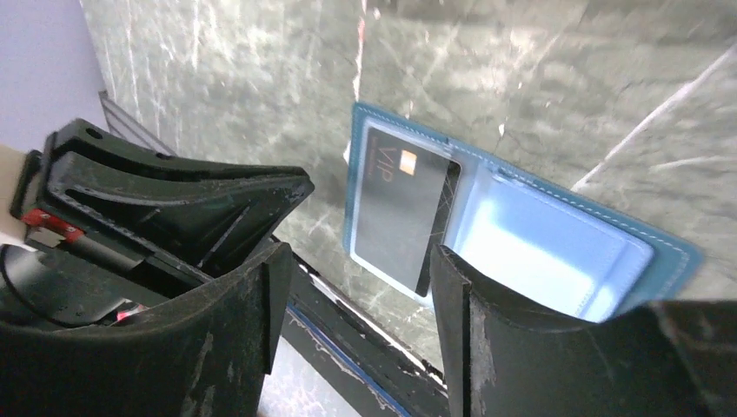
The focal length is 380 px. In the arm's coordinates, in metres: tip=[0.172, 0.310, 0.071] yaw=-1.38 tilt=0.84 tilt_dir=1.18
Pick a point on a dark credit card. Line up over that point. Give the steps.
Dark credit card: at (410, 177)
Spot straight below the gripper: (437, 211)
Error right in the picture ≈ -0.017 m
Error up in the picture ≈ 0.012 m
Picture right, in the arm's axes = (cos(yaw), sin(yaw)) = (cos(-1.38), sin(-1.38)) = (0.190, -0.982)
Picture up, in the arm's axes = (-sin(yaw), cos(yaw)) = (0.982, 0.190)
Move = error right × picture right + error up × picture up = -0.017 × (0.190, -0.982) + 0.012 × (0.982, 0.190) = (0.009, 0.019) m
Target = tip + move = (0.172, 0.310) + (0.009, 0.019) = (0.181, 0.329) m
Length of the move = √(0.009² + 0.019²) = 0.021 m
Lined up to begin with (within 0.02 m)? 0.021 ≥ 0.02, so no
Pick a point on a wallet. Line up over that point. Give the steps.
Wallet: at (576, 255)
Spot straight below the gripper: (437, 211)
Error right in the picture ≈ 0.063 m
Error up in the picture ≈ 0.000 m
Picture right, in the arm's axes = (cos(yaw), sin(yaw)) = (cos(-1.38), sin(-1.38)) = (0.190, -0.982)
Picture up, in the arm's axes = (-sin(yaw), cos(yaw)) = (0.982, 0.190)
Move = error right × picture right + error up × picture up = 0.063 × (0.190, -0.982) + 0.000 × (0.982, 0.190) = (0.012, -0.062) m
Target = tip + move = (0.172, 0.310) + (0.012, -0.062) = (0.184, 0.248) m
Length of the move = √(0.012² + (-0.062)²) = 0.063 m
Lined up to begin with (within 0.02 m)? 0.063 ≥ 0.02, so no
